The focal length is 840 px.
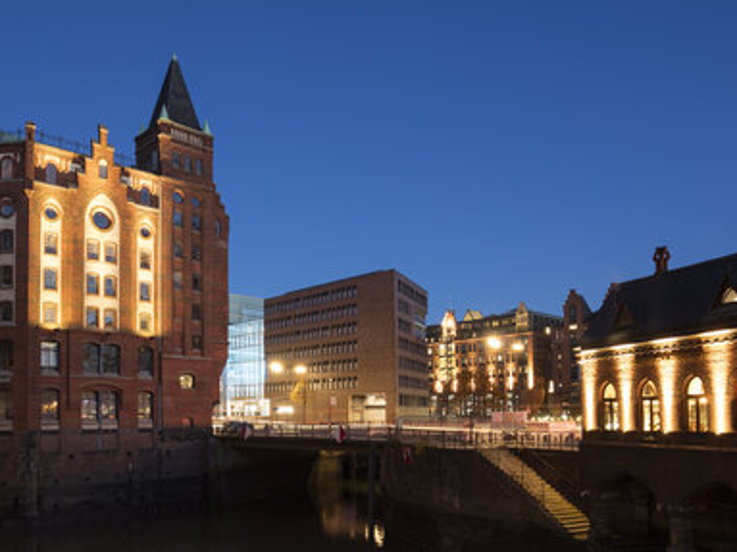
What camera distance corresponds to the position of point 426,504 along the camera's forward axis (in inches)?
2014

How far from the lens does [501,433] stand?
53.5 meters

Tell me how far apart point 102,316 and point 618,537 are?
46.8 meters

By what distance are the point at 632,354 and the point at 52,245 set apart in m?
48.4

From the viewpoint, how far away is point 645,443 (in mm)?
40880

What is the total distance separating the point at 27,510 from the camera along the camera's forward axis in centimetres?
6332

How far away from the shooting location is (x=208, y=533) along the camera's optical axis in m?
62.2

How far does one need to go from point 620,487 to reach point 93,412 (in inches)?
1744

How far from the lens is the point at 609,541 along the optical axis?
41.8 m

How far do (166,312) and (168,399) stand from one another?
25.9 ft

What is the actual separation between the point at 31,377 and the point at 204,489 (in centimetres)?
1827

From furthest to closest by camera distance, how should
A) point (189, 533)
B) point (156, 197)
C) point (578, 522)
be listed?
point (156, 197) → point (189, 533) → point (578, 522)

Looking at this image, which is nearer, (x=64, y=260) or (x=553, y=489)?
(x=553, y=489)

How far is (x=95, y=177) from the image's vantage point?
7210 cm

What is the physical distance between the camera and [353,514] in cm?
7023

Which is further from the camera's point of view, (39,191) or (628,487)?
(39,191)

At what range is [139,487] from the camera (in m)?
69.8

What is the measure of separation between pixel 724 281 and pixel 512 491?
49.3ft

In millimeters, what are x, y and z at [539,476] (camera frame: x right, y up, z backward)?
(9275, -10919, -46629)

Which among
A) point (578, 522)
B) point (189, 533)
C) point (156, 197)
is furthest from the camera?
point (156, 197)

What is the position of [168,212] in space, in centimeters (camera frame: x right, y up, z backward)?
(-1879, 595, -7761)

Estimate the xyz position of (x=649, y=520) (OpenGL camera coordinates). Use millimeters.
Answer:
(14601, -12771, -45067)

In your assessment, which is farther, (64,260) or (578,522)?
(64,260)
